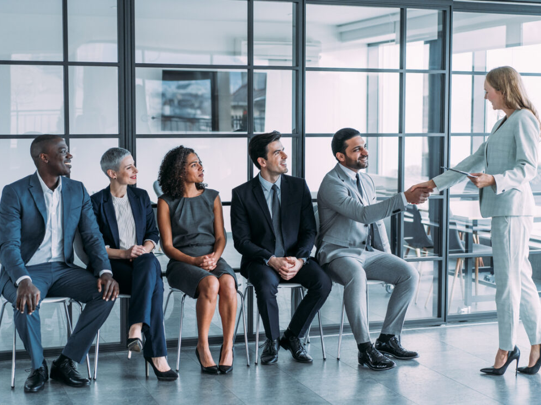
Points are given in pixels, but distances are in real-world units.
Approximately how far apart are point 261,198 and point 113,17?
145 cm

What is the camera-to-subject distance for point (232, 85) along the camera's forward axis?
4.58 meters

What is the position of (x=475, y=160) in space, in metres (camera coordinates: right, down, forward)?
(1.23, -0.26, 4.22)

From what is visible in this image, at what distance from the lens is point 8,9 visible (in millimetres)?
4154

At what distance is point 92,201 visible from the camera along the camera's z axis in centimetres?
420

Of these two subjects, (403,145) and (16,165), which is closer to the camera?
(16,165)

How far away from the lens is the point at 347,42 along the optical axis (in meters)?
4.82

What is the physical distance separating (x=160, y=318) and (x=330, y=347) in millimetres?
1241

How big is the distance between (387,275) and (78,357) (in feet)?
6.18

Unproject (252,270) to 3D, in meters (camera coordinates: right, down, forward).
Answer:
(-0.11, 0.41, 4.21)

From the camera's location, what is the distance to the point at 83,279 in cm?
390

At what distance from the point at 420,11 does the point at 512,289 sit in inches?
83.5

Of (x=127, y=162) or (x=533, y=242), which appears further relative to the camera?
(x=533, y=242)

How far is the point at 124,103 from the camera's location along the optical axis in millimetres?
4367

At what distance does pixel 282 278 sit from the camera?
4258 millimetres

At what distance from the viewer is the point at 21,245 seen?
3.88 metres

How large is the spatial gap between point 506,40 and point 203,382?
3.28 m

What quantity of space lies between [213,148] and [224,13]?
2.85ft

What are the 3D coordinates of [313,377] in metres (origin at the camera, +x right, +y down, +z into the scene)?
(0.24, 0.99, 3.96)

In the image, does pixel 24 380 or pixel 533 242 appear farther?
pixel 533 242

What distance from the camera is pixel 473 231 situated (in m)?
5.26
